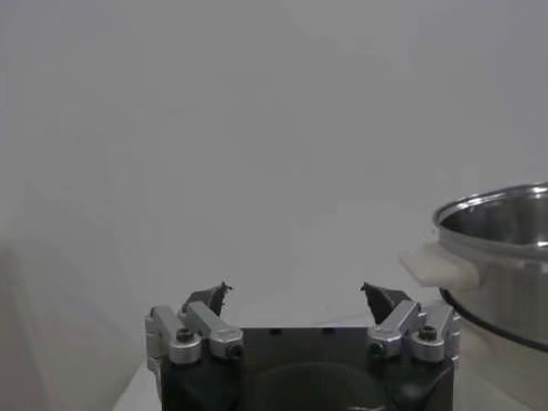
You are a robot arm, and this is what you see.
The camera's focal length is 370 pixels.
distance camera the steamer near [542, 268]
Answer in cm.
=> The steamer near [542, 268] sits about 24.0 cm away.
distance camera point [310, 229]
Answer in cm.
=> Point [310, 229] sits about 64.0 cm away.
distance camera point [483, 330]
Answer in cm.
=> Point [483, 330] sits about 29.1 cm away.
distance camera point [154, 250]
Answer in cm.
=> Point [154, 250] sits about 63.2 cm away.
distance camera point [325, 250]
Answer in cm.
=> Point [325, 250] sits about 64.9 cm away.
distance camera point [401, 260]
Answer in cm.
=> Point [401, 260] sits about 35.3 cm away.
